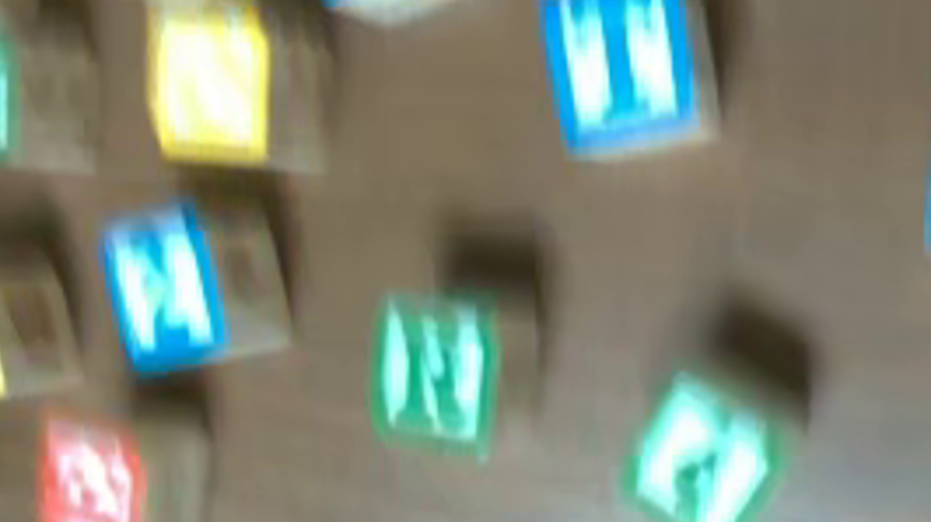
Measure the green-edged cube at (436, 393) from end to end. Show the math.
Physical span ~ 3.4 cm
Opposite edges: (432, 445), (445, 299)
Span in pixels = sqrt((445 - 432)**2 + (445 - 299)**2) = 147 px
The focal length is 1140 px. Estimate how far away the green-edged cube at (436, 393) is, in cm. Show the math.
Depth = focal length * physical span / span in pixels = 1140 * 3.4 / 147 = 26.4 cm
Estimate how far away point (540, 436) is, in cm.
29.1
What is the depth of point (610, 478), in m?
0.288
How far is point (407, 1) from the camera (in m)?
0.271
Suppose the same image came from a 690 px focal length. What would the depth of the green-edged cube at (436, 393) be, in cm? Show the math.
Depth = focal length * physical span / span in pixels = 690 * 3.4 / 147 = 16.0 cm
